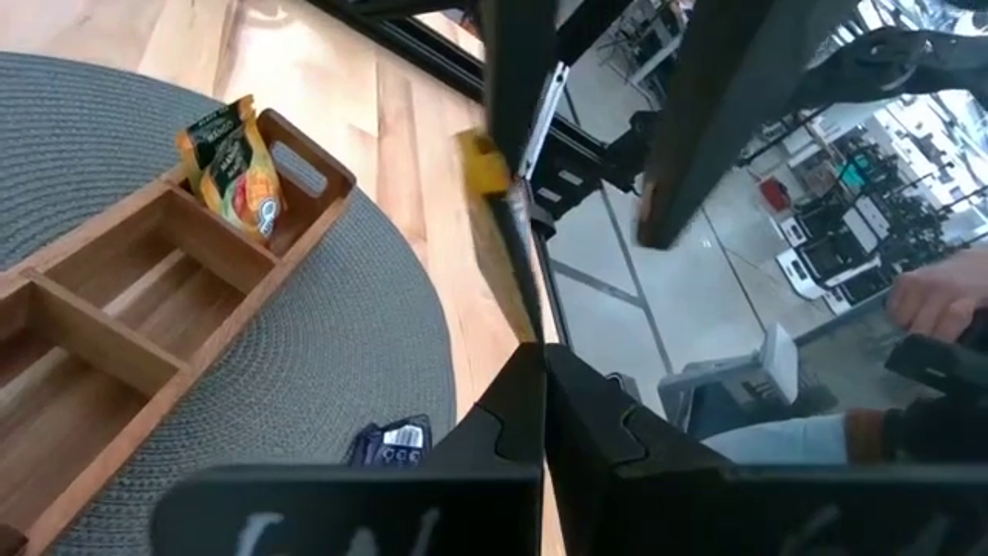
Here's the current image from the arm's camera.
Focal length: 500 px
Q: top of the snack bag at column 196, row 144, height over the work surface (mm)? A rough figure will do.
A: 77
